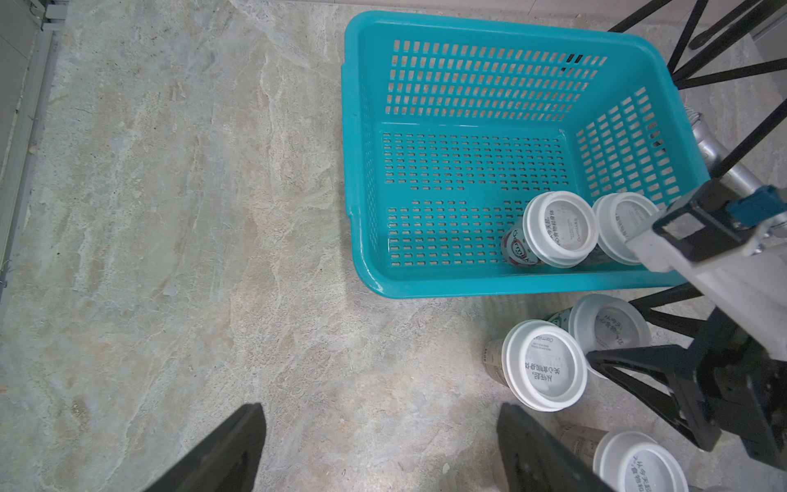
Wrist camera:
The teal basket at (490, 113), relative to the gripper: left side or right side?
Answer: Right.
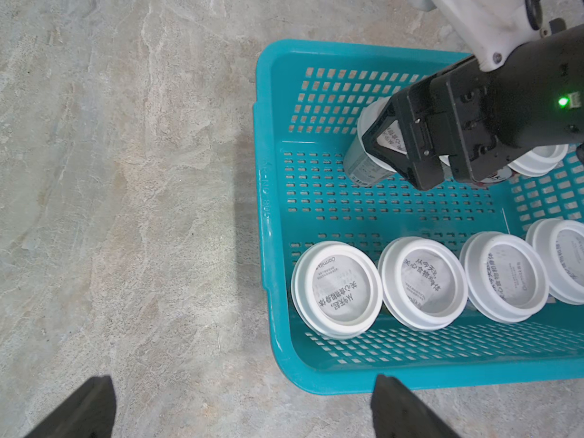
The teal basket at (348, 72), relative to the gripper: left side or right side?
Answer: Right.
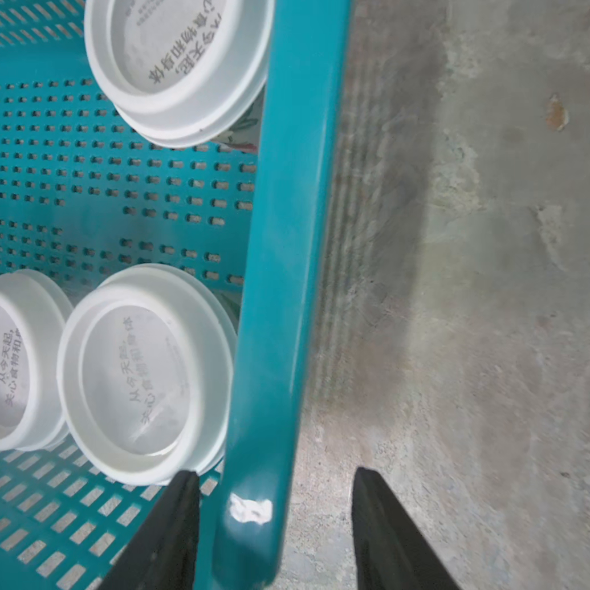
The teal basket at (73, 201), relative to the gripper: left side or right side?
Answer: Left.
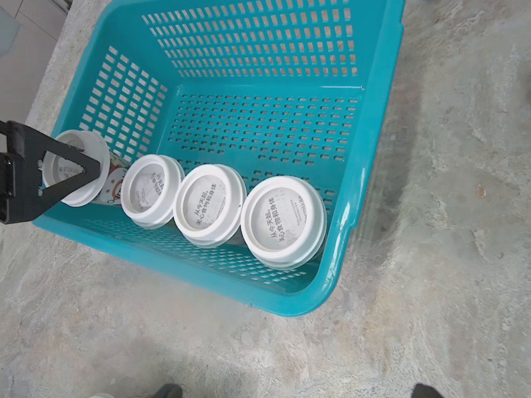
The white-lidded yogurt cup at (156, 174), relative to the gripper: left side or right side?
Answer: Left.
